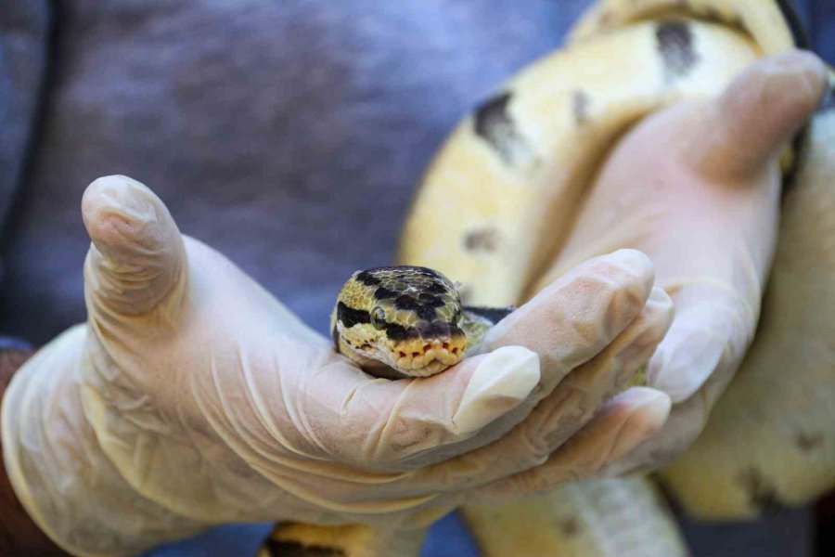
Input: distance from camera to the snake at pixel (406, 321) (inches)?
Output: ~13.4 inches.
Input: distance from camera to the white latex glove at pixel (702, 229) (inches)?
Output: ~17.7 inches.
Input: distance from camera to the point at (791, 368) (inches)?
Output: ~20.3 inches.
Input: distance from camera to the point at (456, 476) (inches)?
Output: ~14.9 inches.
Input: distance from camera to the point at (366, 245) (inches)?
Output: ~25.0 inches.
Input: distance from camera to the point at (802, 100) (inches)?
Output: ~17.2 inches.
